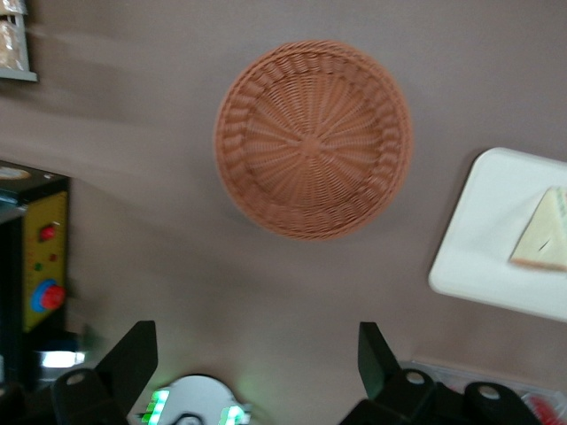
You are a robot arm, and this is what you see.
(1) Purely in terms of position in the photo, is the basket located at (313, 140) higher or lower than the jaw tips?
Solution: Higher.
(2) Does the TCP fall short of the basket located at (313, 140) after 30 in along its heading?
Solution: No.
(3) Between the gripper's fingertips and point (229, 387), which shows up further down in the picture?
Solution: Point (229, 387).
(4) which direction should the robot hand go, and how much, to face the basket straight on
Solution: 2.3 in right and 4.3 in up.
